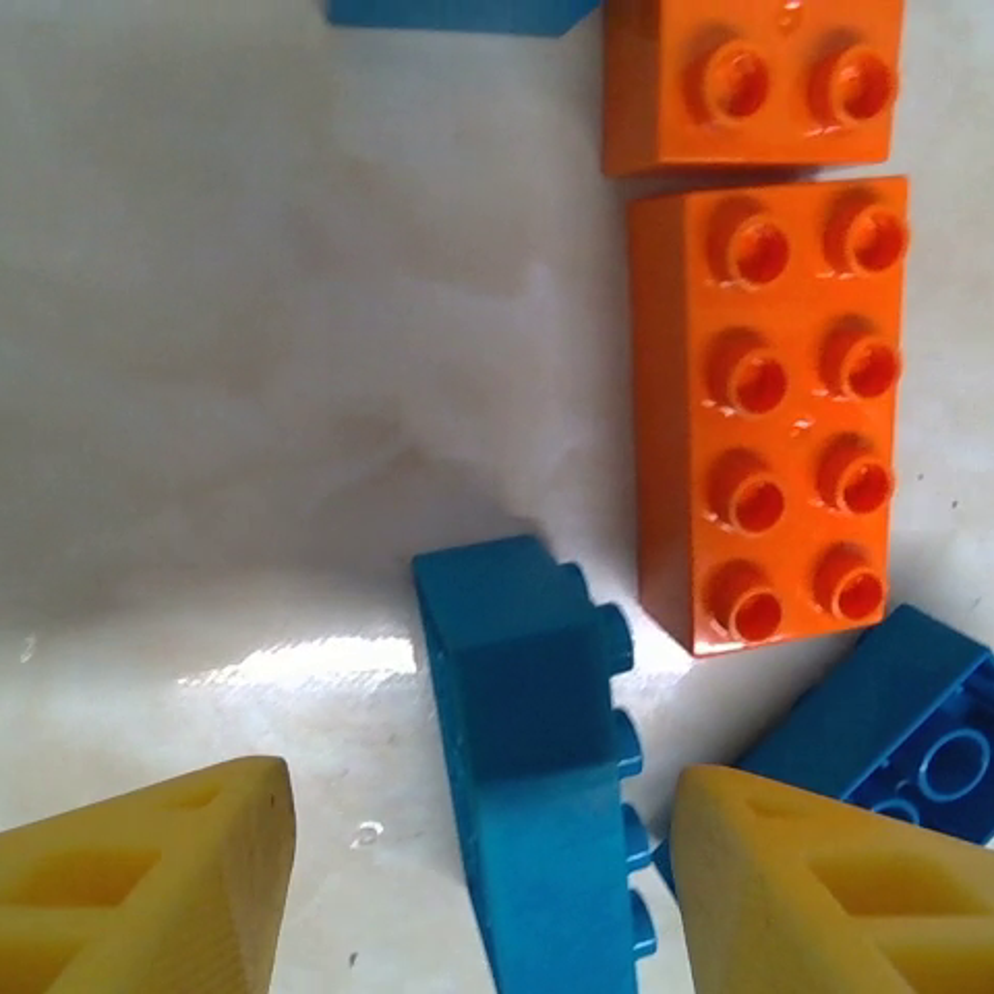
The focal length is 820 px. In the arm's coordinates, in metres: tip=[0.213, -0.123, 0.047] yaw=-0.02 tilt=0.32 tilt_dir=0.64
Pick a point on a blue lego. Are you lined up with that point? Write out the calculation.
Blue lego: at (541, 750)
Spot straight below the gripper: (477, 782)
Offset right in the picture ≈ 0.008 m
Offset up in the picture ≈ 0.004 m
Picture right, in the arm's axes = (cos(yaw), sin(yaw)) = (cos(-0.02), sin(-0.02)) = (1.000, -0.020)
Picture up, in the arm's axes = (-sin(yaw), cos(yaw)) = (0.020, 1.000)
Move = offset right · picture right + offset up · picture up = 0.008 · (1.000, -0.020) + 0.004 · (0.020, 1.000) = (0.008, 0.004) m
Goal = tip + move = (0.213, -0.123) + (0.008, 0.004) = (0.221, -0.119) m
Distance to move = √(0.008² + 0.004²) = 0.009 m
Lined up (within 0.02 m)? 0.009 < 0.02, so yes
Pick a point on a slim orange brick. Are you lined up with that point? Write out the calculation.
Slim orange brick: at (767, 288)
Spot straight below the gripper: (477, 782)
Offset right in the picture ≈ 0.038 m
Offset up in the picture ≈ 0.058 m
Picture right, in the arm's axes = (cos(yaw), sin(yaw)) = (cos(-0.02), sin(-0.02)) = (1.000, -0.020)
Picture up, in the arm's axes = (-sin(yaw), cos(yaw)) = (0.020, 1.000)
Move = offset right · picture right + offset up · picture up = 0.038 · (1.000, -0.020) + 0.058 · (0.020, 1.000) = (0.039, 0.057) m
Goal = tip + move = (0.213, -0.123) + (0.039, 0.057) = (0.252, -0.066) m
Distance to move = √(0.039² + 0.057²) = 0.069 m
Lined up (within 0.02 m)? 0.069 ≥ 0.02, so no
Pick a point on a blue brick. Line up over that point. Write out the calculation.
Blue brick: at (918, 734)
Spot straight below the gripper: (477, 782)
Offset right in the picture ≈ 0.076 m
Offset up in the picture ≈ -0.011 m (measured in the arm's xy plane; from this camera angle, the point appears above the landing spot)
Picture right, in the arm's axes = (cos(yaw), sin(yaw)) = (cos(-0.02), sin(-0.02)) = (1.000, -0.020)
Picture up, in the arm's axes = (-sin(yaw), cos(yaw)) = (0.020, 1.000)
Move = offset right · picture right + offset up · picture up = 0.076 · (1.000, -0.020) + (-0.011) · (0.020, 1.000) = (0.076, -0.013) m
Goal = tip + move = (0.213, -0.123) + (0.076, -0.013) = (0.289, -0.136) m
Distance to move = √(0.076² + (-0.013)²) = 0.077 m
Lined up before the move (within 0.02 m)? 0.077 ≥ 0.02, so no
